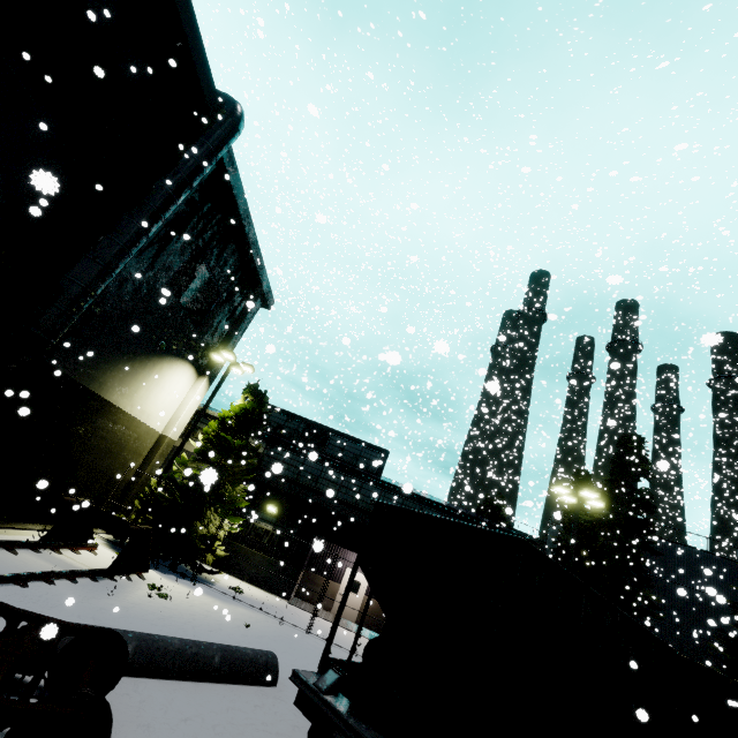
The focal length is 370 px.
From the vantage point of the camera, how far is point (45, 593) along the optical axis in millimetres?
8695

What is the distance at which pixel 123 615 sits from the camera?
958 centimetres

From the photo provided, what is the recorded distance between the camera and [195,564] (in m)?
16.8

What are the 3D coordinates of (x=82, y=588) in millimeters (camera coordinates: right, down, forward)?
(-7687, 5893, 9898)

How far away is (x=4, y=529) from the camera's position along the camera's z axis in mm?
12156

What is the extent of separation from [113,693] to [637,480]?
1338 inches

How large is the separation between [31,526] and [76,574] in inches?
208

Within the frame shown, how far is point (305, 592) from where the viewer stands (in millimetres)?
21703

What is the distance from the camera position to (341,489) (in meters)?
22.6

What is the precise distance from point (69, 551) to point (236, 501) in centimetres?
654

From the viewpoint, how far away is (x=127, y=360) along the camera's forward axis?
50.8 feet

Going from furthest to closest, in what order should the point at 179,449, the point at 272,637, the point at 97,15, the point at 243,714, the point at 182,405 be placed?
1. the point at 182,405
2. the point at 179,449
3. the point at 272,637
4. the point at 97,15
5. the point at 243,714

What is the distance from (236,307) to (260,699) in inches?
747

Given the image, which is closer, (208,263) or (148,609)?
(148,609)

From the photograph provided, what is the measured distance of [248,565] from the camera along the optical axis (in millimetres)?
20375

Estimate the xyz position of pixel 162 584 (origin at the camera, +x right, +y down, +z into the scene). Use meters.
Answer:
(-7.57, 7.86, 13.49)

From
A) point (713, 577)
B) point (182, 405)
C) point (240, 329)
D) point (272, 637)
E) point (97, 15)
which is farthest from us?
point (713, 577)

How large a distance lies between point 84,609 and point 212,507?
8.99 metres

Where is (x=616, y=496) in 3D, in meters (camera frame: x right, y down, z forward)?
(18.94, 9.76, 28.25)

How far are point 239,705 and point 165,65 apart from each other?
18165mm

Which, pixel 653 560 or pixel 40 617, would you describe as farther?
pixel 653 560

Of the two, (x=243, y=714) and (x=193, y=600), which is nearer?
(x=243, y=714)

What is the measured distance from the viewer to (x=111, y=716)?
4.43 m
